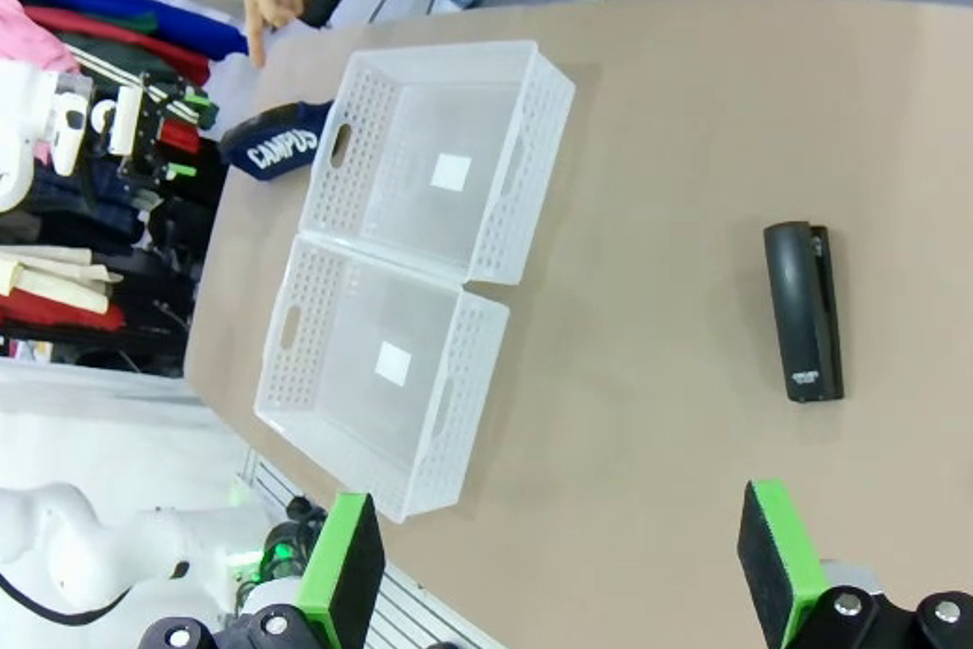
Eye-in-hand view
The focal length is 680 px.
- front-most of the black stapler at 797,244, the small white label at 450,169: black stapler
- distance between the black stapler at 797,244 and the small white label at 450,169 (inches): 15.6
